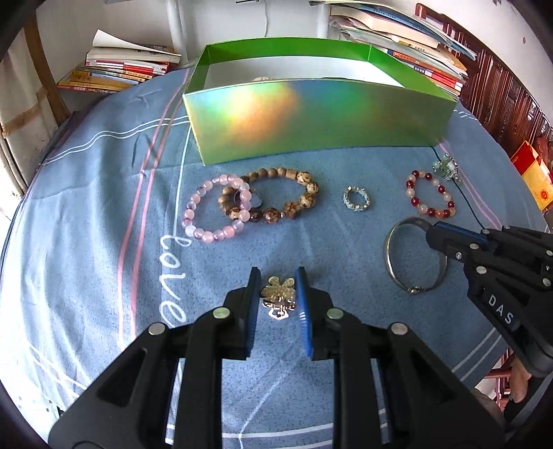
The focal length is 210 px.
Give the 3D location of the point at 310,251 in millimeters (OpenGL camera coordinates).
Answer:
(23, -21, -140)

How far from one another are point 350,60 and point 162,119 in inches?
12.39

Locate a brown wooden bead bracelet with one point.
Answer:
(277, 197)

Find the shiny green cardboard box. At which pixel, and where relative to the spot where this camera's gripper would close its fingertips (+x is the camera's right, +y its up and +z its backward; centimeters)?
(321, 117), offset (3.8, 11.8, -2.8)

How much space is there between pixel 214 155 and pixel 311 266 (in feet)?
0.395

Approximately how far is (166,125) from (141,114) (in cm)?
8.6

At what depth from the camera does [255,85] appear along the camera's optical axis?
0.408 ft

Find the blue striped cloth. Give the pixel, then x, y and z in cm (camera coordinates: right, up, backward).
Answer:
[104, 193], at (-17.8, 2.6, -16.5)

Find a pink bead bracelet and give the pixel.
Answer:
[214,207]

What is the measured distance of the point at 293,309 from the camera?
114 millimetres

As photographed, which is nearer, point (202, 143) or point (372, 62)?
point (202, 143)

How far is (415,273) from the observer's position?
0.128 m

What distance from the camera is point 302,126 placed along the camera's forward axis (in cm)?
16.4

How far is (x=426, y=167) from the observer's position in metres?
0.186

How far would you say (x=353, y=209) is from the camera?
0.513 ft

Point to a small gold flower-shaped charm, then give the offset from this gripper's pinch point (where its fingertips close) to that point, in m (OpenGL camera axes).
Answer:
(278, 294), offset (0.002, -0.006, 0.018)

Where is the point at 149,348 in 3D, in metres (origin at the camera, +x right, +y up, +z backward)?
(-0.044, -0.045, -0.054)

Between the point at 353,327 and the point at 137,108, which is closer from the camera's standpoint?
the point at 353,327

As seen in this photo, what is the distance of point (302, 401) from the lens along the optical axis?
8.8 centimetres

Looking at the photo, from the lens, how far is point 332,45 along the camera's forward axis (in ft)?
0.809

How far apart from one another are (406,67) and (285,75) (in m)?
0.191

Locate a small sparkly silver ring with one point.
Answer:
[357, 199]

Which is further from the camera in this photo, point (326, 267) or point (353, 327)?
point (326, 267)
